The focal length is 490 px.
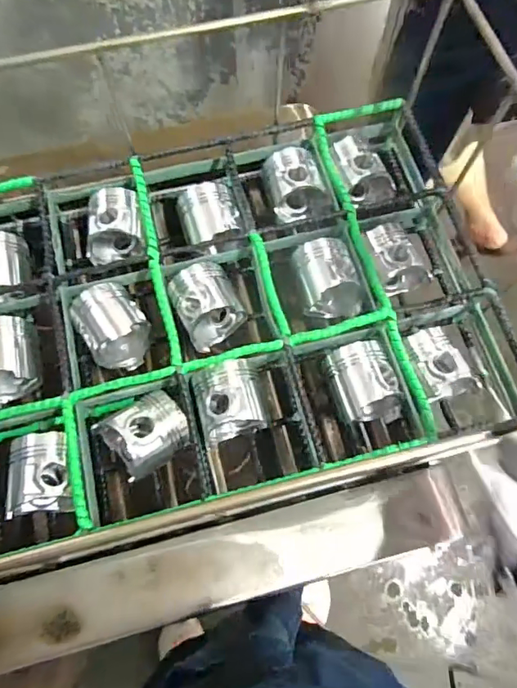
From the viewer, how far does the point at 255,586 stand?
21.34 inches

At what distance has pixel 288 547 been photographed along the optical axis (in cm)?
55.8

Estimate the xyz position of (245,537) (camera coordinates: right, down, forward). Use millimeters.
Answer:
(-15, 224, 562)

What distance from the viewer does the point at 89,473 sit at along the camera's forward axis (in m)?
0.56

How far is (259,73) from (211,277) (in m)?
0.84

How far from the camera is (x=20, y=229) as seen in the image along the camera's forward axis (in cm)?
73.0

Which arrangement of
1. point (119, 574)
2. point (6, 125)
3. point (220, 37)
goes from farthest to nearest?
point (220, 37)
point (6, 125)
point (119, 574)

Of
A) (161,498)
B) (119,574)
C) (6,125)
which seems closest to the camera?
(119,574)

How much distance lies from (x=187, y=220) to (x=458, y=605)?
1.08m

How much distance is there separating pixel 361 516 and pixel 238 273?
37.3cm

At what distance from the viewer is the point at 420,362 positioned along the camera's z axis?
1.938ft

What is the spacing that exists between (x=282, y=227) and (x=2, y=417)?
434 millimetres

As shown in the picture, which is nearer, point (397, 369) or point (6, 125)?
point (397, 369)

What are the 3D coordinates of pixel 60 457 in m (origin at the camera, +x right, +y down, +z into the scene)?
(-0.227, 0.130, 0.558)

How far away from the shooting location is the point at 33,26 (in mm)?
962

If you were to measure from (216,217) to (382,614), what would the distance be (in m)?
1.03

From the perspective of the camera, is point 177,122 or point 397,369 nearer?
point 397,369

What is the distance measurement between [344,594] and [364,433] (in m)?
0.73

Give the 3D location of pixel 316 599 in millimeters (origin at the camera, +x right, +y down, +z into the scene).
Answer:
(139, 608, 1155)

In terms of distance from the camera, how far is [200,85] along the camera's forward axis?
118.4cm

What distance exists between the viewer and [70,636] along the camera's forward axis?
20.67 inches

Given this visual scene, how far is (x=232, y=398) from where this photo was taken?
1.830 feet

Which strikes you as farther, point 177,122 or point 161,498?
point 177,122
